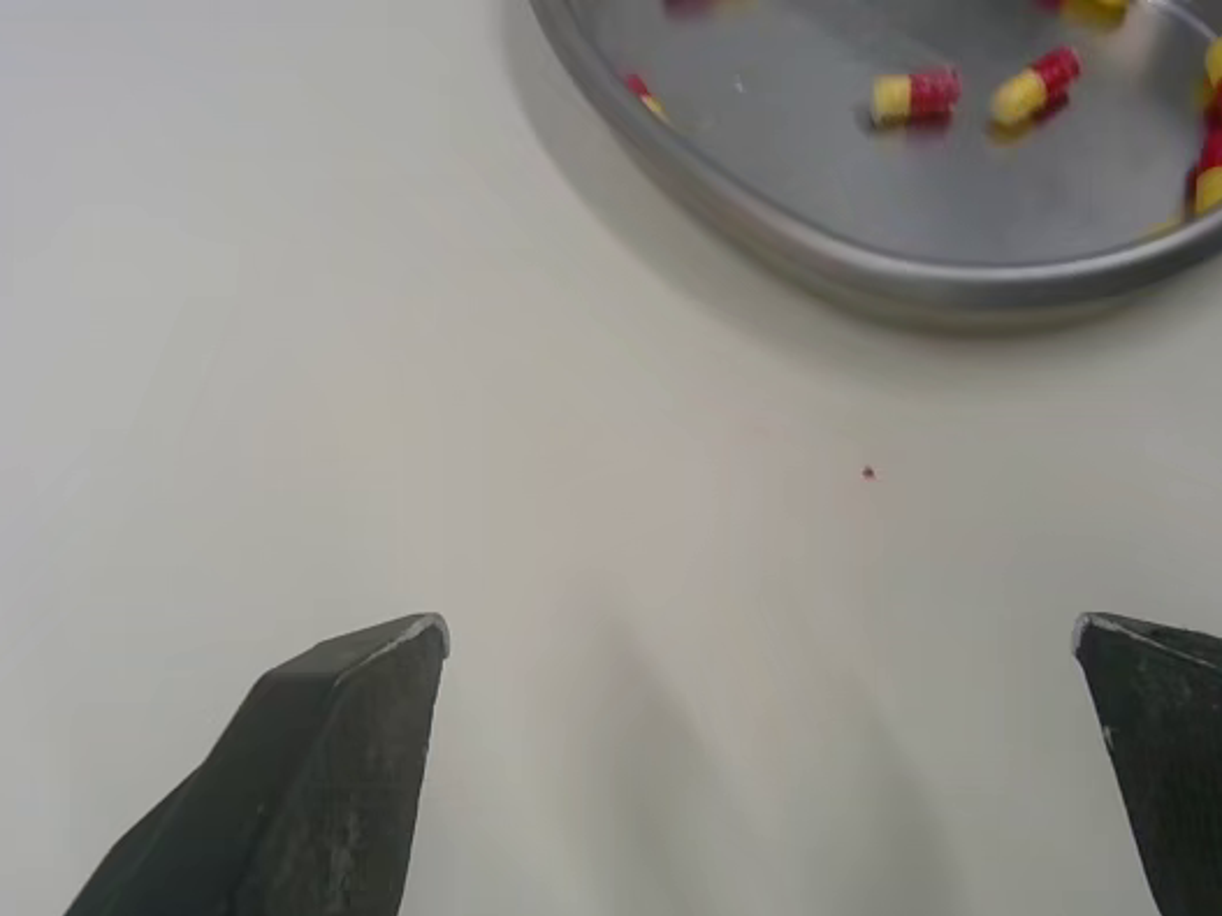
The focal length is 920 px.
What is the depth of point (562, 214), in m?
0.189
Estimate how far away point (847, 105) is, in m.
0.185
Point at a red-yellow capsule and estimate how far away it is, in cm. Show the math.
Location: (903, 98)
Opposite edges: (873, 103), (960, 90)
Span in the image = sqrt((960 - 873)**2 + (103 - 90)**2) = 88 px
True span ~ 1.7 cm
Depth = focal length * true span / span in the image = 920 * 1.7 / 88 = 17.8 cm
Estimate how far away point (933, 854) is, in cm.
14.0
